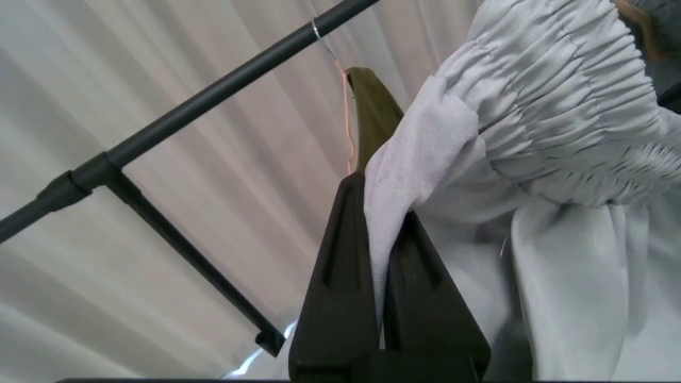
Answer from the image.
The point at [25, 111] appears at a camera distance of 85.5 cm.
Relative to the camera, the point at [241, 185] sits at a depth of 120.6 cm.
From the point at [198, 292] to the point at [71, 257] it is 40.9 cm.
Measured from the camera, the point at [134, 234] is 108.6 cm away.
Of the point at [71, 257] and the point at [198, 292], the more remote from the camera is the point at [198, 292].
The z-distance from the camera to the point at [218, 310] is 132.9 cm.
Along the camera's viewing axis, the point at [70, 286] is 105.1 cm out.
